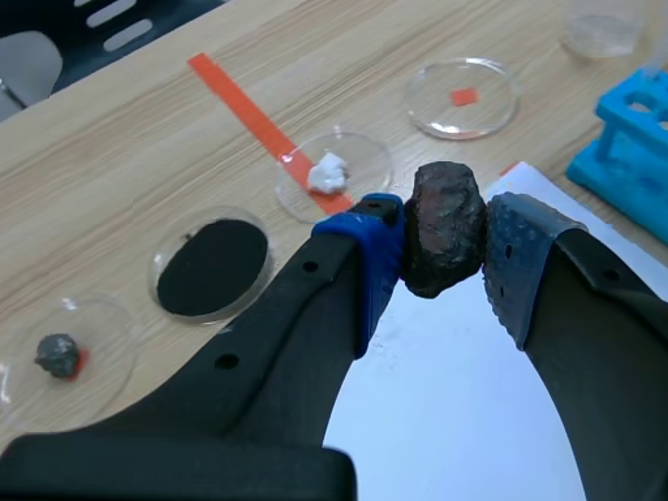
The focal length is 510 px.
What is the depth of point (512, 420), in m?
0.278
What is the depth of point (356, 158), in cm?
40.5
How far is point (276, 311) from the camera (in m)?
0.087
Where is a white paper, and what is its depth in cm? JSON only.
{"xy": [448, 424], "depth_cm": 28.1}
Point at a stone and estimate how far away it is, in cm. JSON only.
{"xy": [444, 208], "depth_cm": 11.9}
